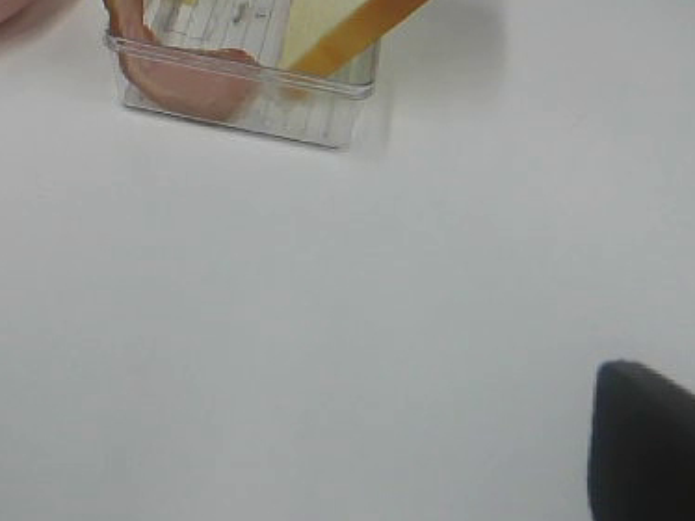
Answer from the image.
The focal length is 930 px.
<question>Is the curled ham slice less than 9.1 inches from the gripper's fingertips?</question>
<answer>Nope</answer>
